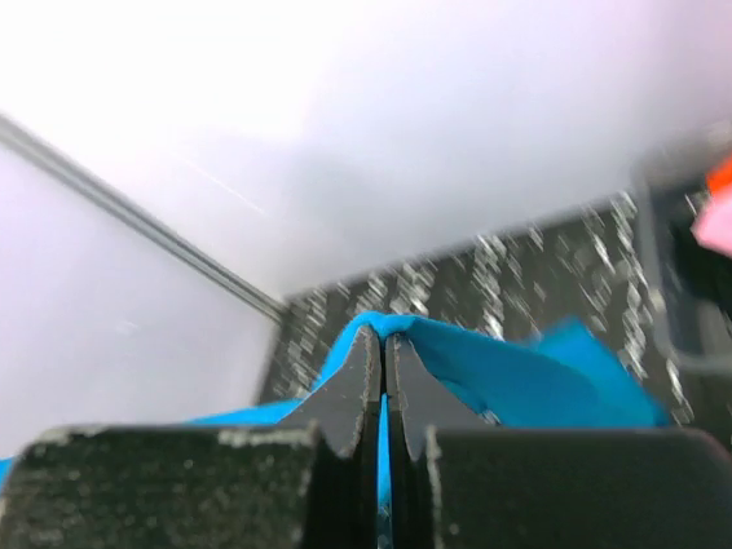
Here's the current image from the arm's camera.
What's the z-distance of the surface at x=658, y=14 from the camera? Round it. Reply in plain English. It's about 51 centimetres away.
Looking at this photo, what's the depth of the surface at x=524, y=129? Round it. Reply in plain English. Somewhere near 66 centimetres.
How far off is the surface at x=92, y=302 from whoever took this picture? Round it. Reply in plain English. 88 centimetres from the camera.
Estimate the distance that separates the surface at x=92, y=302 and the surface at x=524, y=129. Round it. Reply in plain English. approx 75 centimetres
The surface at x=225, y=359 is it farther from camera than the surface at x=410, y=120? Yes.
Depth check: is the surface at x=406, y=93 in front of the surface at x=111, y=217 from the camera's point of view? Yes.
